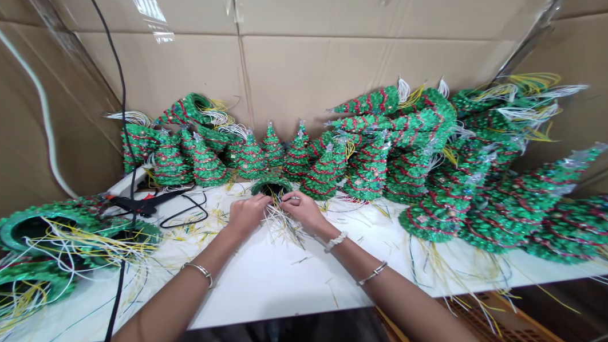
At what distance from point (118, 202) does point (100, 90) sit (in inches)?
14.59

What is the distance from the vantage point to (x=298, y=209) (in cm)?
36.5

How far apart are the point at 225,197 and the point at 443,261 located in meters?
0.493

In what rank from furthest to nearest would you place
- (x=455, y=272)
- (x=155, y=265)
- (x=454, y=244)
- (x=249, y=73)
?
1. (x=249, y=73)
2. (x=454, y=244)
3. (x=455, y=272)
4. (x=155, y=265)

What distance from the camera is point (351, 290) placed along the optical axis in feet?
0.991

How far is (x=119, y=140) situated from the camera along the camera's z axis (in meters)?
0.441

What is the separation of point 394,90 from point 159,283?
0.762 meters

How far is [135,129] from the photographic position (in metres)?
0.419

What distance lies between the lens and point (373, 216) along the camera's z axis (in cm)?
45.0

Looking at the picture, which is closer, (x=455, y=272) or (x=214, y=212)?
(x=455, y=272)

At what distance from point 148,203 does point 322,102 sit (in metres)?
0.607

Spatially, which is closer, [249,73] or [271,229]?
[271,229]

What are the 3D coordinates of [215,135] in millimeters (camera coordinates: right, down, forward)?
(-234, -125, 449)

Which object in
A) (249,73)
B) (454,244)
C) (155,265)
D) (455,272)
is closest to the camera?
(155,265)

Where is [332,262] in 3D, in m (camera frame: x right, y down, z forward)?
(0.051, 0.223, 0.340)

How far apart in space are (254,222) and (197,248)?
5.13 inches

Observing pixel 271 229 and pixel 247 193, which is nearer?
pixel 271 229

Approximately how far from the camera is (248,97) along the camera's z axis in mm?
502

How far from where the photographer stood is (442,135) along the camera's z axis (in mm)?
511

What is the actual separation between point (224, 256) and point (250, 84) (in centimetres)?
54.7

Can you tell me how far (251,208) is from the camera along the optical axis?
344 mm

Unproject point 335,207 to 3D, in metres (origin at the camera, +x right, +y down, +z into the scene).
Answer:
(0.076, 0.122, 0.466)

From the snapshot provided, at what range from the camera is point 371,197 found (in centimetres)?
49.0
